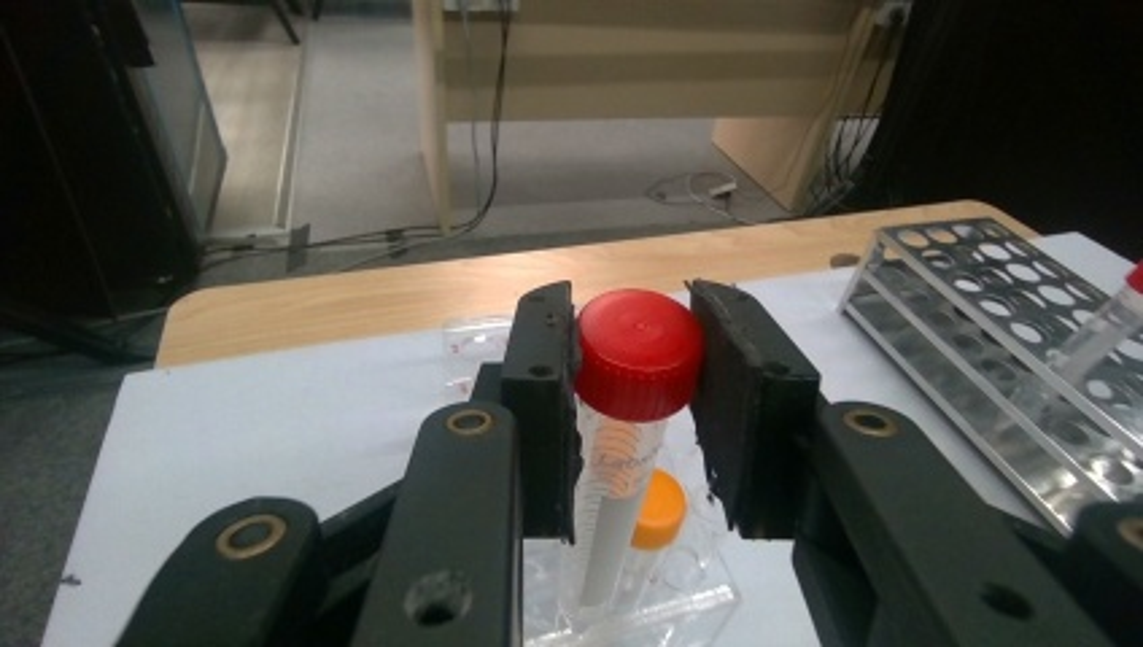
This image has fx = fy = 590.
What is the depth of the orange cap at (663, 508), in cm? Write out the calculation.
Actual size ≈ 2.1 cm
Edges: (651, 549), (673, 477)
Apparent size = √((673 - 651)² + (549 - 477)²) = 75 px
Distance from the camera = focal length × actual size / apparent size = 590 × 2.1 / 75 = 16.5 cm
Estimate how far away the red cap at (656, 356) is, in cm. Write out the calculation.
Actual size ≈ 1.9 cm
Edges: (584, 353), (700, 358)
Apparent size = √((700 - 584)² + (358 - 353)²) = 116 px
Distance from the camera = focal length × actual size / apparent size = 590 × 1.9 / 116 = 9.7 cm
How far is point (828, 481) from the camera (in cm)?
6.9
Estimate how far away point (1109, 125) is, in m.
1.04
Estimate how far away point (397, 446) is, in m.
0.31
